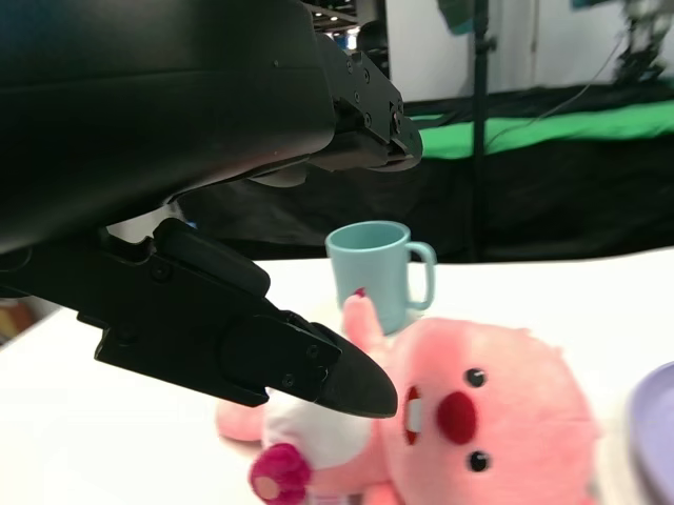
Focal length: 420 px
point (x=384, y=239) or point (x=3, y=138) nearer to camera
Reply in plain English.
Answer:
Point (x=3, y=138) is the nearer one.
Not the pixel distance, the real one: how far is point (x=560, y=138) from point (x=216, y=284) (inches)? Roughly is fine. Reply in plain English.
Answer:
34 inches
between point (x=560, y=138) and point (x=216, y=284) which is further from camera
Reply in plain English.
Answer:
Point (x=560, y=138) is farther.
